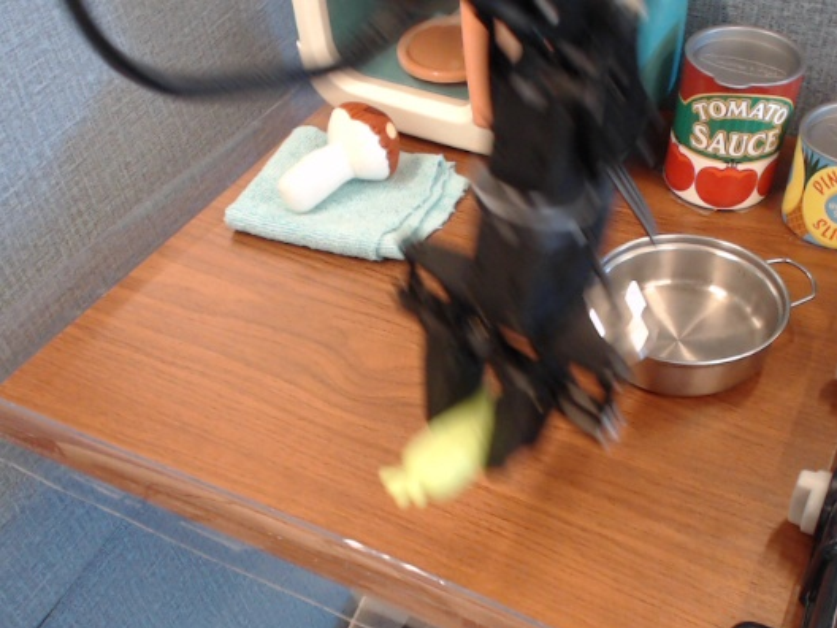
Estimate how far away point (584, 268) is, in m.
0.344
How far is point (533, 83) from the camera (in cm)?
29.3
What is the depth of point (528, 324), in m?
0.332
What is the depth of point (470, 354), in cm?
36.6
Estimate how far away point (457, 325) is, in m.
0.355
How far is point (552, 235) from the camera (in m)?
0.313
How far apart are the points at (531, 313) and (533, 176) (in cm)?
5.0
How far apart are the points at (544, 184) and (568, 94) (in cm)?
2.8
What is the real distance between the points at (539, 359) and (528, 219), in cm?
5.6
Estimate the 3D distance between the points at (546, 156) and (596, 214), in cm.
4.3
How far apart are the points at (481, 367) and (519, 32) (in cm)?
13.0
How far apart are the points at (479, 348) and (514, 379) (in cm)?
2.6
